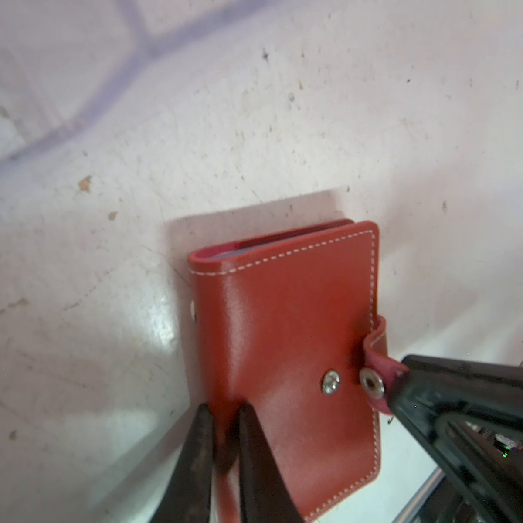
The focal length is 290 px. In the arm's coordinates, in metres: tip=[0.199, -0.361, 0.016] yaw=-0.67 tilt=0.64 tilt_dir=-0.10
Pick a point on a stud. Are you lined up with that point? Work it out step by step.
Stud: pixel (331, 382)
Spot straight below the gripper: (223, 426)
Error right in the picture ≈ 0.041 m
Error up in the picture ≈ 0.007 m
Picture right, in the arm's axes = (cos(yaw), sin(yaw)) = (cos(-0.67), sin(-0.67)) = (0.784, -0.621)
Picture up, in the arm's axes = (-sin(yaw), cos(yaw)) = (0.621, 0.784)
Move = error right × picture right + error up × picture up = 0.041 × (0.784, -0.621) + 0.007 × (0.621, 0.784) = (0.036, -0.020) m
New position = tip + move = (0.199, -0.361) + (0.036, -0.020) = (0.235, -0.381) m
Length of the move = √(0.036² + (-0.020)²) = 0.041 m
Lined up (within 0.02 m)? 0.041 ≥ 0.02, so no
